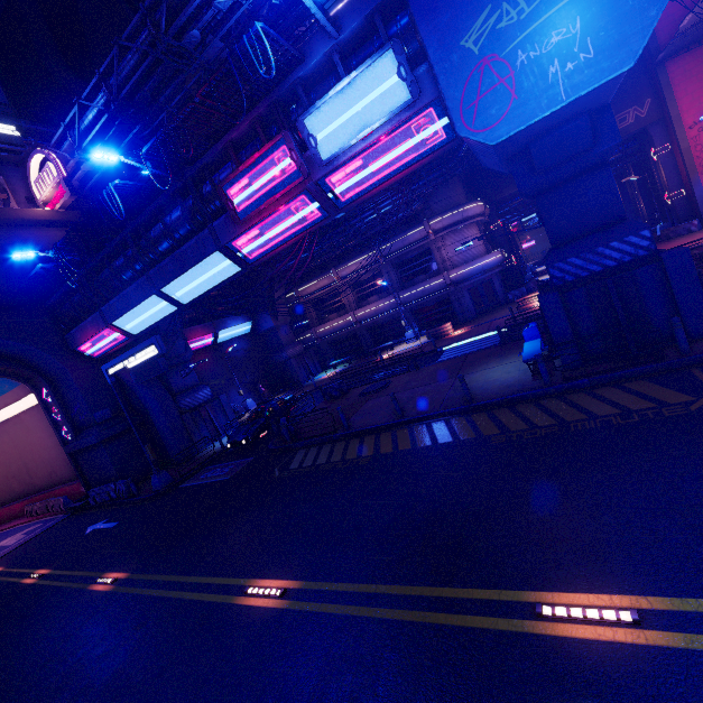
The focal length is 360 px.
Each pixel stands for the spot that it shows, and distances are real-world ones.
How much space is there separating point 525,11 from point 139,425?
2759 cm

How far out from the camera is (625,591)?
4911 mm

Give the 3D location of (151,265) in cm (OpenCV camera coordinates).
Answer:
(-982, -424, 1765)

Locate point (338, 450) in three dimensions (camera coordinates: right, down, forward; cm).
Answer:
(-55, 402, 1463)

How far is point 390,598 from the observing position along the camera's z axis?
21.1ft

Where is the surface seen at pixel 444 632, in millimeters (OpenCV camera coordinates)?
(1395, 4221, 5395)

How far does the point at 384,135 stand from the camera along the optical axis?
1099 cm

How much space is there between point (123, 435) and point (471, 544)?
2376cm

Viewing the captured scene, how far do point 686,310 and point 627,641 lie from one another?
1022 cm

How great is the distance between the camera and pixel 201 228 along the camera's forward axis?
15791 mm

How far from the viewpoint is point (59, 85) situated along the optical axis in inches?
1429

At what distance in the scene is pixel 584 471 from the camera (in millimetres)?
7500

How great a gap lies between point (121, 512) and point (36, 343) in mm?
11397

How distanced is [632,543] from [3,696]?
13.5 metres

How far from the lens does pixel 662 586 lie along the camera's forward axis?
477 cm

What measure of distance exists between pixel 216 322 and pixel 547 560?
31.5 m

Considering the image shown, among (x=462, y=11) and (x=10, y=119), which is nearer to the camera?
(x=462, y=11)

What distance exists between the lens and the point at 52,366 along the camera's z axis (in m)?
22.3

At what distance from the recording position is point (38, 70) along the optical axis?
121ft

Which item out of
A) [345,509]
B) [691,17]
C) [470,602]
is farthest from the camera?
[691,17]

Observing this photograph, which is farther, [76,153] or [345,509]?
[76,153]

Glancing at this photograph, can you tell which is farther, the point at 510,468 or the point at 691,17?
the point at 691,17

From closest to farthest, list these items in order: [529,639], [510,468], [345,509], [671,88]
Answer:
1. [529,639]
2. [510,468]
3. [345,509]
4. [671,88]
